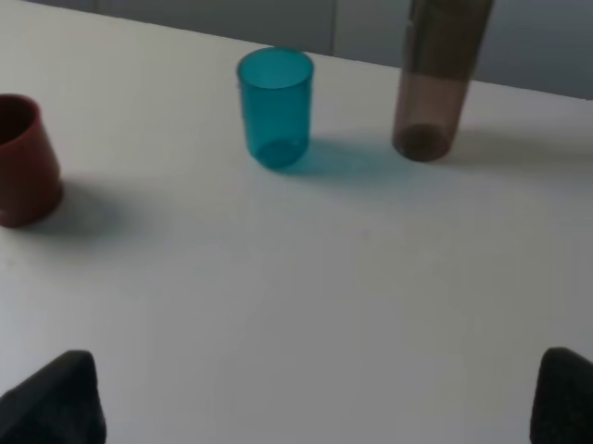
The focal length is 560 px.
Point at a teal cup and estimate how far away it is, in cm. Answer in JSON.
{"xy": [274, 105], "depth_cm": 40.7}
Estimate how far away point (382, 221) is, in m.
0.409
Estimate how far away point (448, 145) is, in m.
0.452
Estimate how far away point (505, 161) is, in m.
0.451
